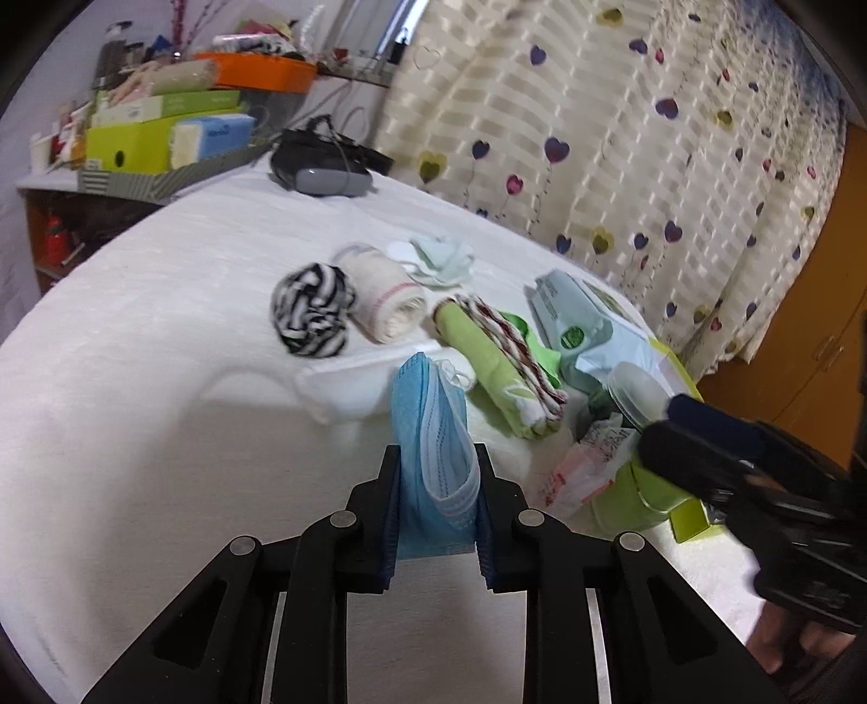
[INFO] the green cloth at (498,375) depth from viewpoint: 19.3 cm
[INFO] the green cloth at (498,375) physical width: 2.3 cm
